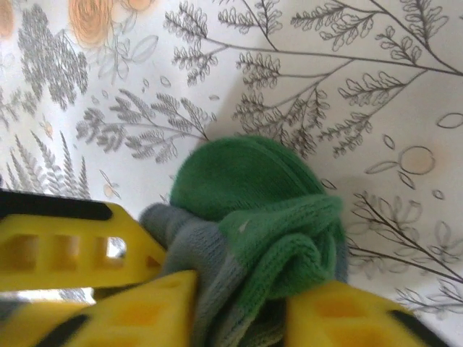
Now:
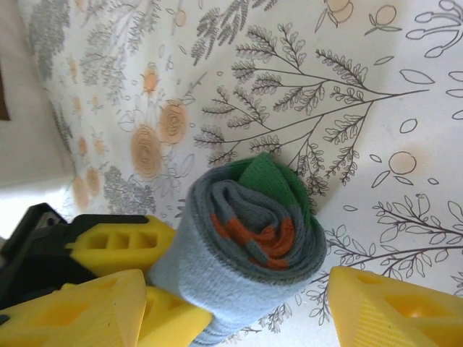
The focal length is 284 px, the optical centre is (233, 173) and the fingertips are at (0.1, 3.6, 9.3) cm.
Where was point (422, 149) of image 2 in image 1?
[451, 155]
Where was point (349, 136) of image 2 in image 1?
[372, 101]
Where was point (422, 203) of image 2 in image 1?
[412, 212]
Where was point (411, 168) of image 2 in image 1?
[423, 171]
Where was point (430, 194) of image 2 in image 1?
[426, 206]
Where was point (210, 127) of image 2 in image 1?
[194, 9]
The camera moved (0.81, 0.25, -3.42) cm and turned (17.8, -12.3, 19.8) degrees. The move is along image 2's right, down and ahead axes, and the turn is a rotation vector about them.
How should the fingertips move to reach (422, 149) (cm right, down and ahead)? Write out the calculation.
Match in image 1: (451, 155)
Lens distortion: small
Corrected for the turn = (451, 155) rotated by (-17.8, 12.3, -19.8) degrees = (555, 148)
Parallax in x = 555 − 422 = 133 px
Pixels from centre = 555 − 233 = 322 px
Depth = (focal length × move right − pixels from centre × move ahead) ÷ parallax = (284 × 0.81 − 322 × (-3.42)) ÷ 133 = (230.04 − (-1101.24)) ÷ 133 = 1331.28 ÷ 133 = 10.0 cm
Right of the camera ≈ 6.8 cm
Down from the camera ≈ -0.9 cm
From the fingertips = (right, down, depth) − fingertips = (6.8, -0.9, 10.0) − (0.1, 3.6, 9.3) = (6.7, -4.5, 0.7) cm
Would closing now pinch that exact spot? no
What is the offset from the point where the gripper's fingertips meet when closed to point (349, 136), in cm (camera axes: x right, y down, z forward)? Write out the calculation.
Match in image 1: (372, 101)
Lens distortion: small
Corrected for the turn = (372, 101) rotated by (-17.8, 12.3, -19.8) degrees = (424, 130)
Parallax in x = 424 − 349 = 75 px
Pixels from centre = 424 − 233 = 191 px
Depth = (focal length × move right − pixels from centre × move ahead) ÷ parallax = (284 × 0.81 − 191 × (-3.42)) ÷ 75 = (230.04 − (-653.22)) ÷ 75 = 883.26 ÷ 75 = 11.8 cm
Right of the camera = (x − centre x) × depth ÷ focal length = (349 − 233) × 11.8 ÷ 284 = 4.8 cm
Down from the camera = (y − centre y) × depth ÷ focal length = (136 − 173) × 11.8 ÷ 284 = -1.5 cm
From the fingertips = (right, down, depth) − fingertips = (4.8, -1.5, 11.8) − (0.1, 3.6, 9.3) = (4.7, -5.1, 2.5) cm
Would closing now pinch that exact spot? no
